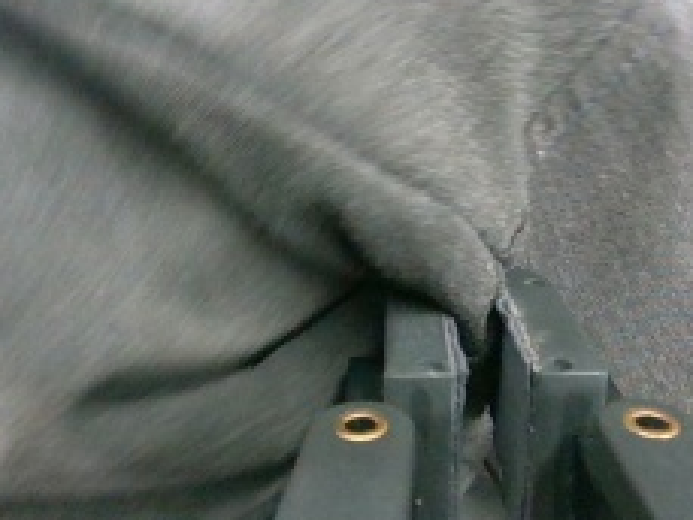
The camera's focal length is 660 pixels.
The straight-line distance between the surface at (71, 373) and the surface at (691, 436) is 81 millimeters.
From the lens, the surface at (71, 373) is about 96 millimeters away.
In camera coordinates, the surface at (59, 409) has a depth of 96 millimeters.
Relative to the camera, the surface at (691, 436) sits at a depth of 68 millimeters.
